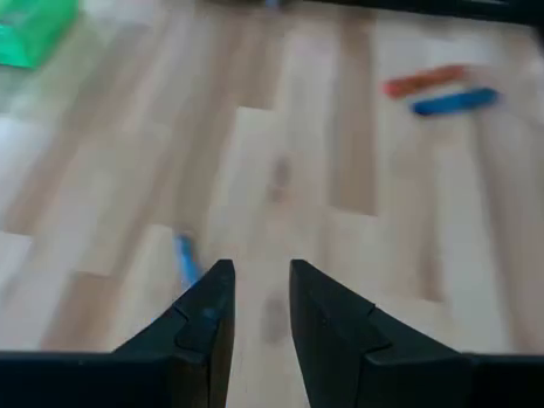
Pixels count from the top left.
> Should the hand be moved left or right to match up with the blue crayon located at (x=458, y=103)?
Right.
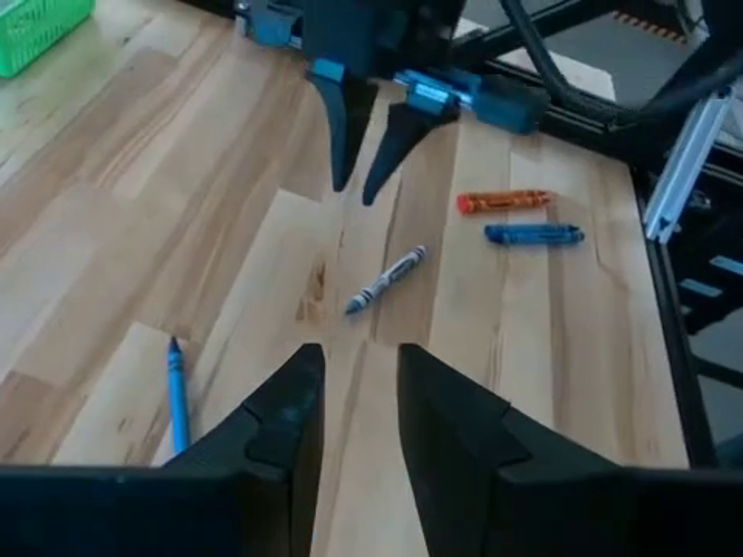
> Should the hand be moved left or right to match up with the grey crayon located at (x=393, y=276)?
Right.
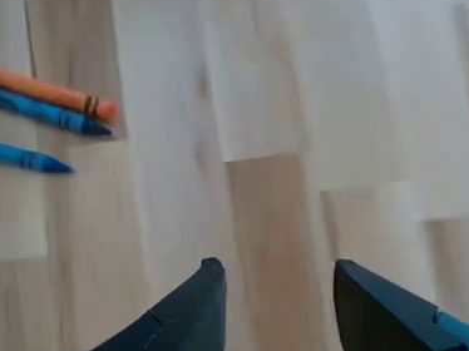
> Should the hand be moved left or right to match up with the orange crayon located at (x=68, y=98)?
Left.
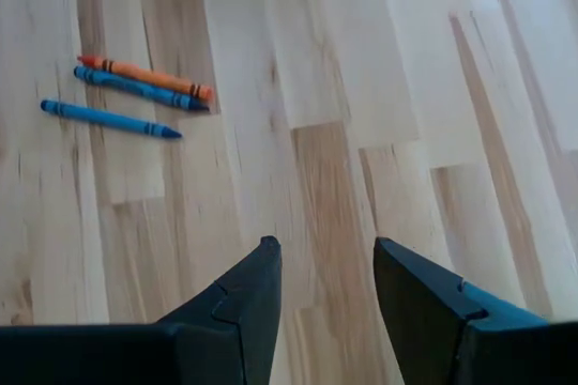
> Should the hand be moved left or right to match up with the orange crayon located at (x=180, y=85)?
Left.
